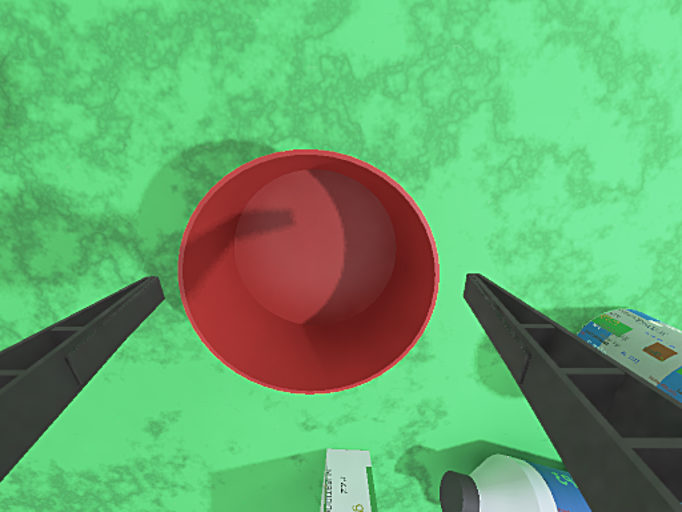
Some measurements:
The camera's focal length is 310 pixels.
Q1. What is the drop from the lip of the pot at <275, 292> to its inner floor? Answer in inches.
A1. approx. 2.2 inches

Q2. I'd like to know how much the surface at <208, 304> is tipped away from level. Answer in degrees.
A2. approx. 83°

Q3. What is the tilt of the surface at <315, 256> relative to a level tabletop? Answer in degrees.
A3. approx. 0°

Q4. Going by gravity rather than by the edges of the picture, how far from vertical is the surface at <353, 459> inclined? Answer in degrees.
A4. approx. 0°

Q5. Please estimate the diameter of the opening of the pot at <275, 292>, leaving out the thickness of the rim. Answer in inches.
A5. approx. 4.6 inches

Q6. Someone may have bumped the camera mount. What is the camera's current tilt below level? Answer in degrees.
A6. approx. 74°

